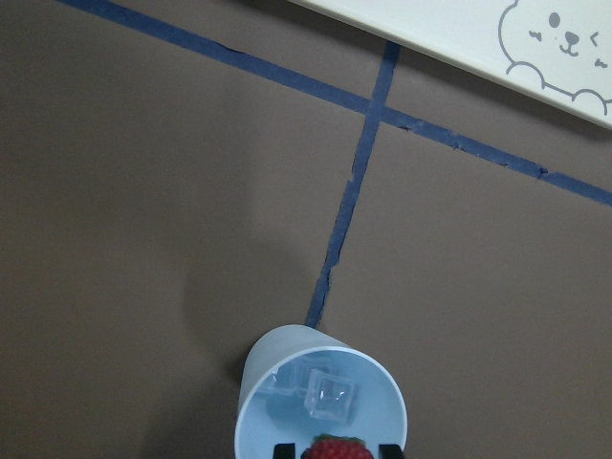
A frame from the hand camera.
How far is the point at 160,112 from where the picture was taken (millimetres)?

Roughly 251 millimetres.

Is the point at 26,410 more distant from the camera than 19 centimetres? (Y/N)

Y.

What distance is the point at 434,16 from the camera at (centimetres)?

Roughly 28.2 centimetres.

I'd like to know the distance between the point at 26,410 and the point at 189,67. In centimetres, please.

Roughly 21.1 centimetres.

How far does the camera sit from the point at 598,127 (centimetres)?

Roughly 31.3 centimetres.

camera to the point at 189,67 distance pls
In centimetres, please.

Roughly 25.3 centimetres.

